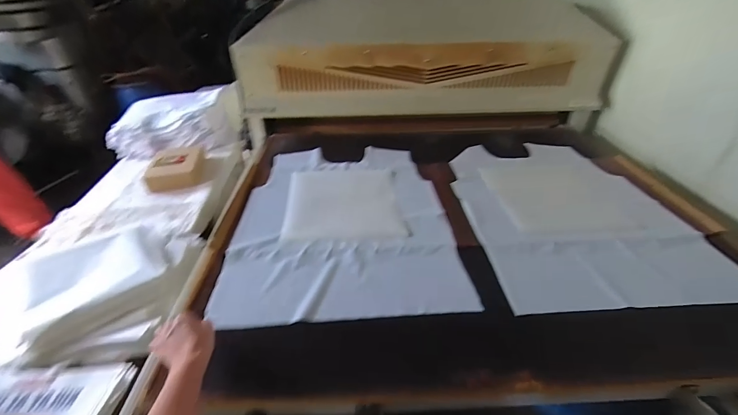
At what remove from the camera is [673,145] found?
1.238m

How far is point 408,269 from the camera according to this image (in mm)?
757

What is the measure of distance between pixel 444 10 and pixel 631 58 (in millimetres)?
917

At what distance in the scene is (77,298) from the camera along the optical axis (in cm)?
89.1

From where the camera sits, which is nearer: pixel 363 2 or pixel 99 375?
pixel 99 375

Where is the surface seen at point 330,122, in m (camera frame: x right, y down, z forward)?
(-0.162, -0.358, 1.425)

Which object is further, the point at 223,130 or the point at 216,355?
the point at 223,130

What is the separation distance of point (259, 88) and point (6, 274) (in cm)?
103.7

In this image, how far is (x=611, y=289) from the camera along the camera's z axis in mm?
714

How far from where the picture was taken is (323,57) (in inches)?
47.09

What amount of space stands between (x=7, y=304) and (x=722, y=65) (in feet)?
7.645

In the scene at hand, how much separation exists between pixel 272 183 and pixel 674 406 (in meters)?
1.033

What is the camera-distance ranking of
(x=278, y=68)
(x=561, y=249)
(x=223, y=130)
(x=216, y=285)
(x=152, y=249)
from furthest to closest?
(x=223, y=130) → (x=278, y=68) → (x=152, y=249) → (x=561, y=249) → (x=216, y=285)

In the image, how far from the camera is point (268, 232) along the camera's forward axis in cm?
85.7

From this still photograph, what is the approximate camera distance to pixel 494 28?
1.175 m

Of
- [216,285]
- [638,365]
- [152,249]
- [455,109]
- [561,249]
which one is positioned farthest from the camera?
[455,109]

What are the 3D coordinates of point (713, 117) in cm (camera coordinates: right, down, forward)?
(108.5, -28.2, 107.1)

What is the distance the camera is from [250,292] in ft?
2.304

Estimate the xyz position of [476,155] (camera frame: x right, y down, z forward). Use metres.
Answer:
(0.366, -0.176, 1.157)

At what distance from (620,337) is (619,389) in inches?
3.62

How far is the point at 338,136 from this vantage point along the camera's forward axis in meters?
1.337

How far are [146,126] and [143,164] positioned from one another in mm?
201

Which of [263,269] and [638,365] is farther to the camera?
[263,269]
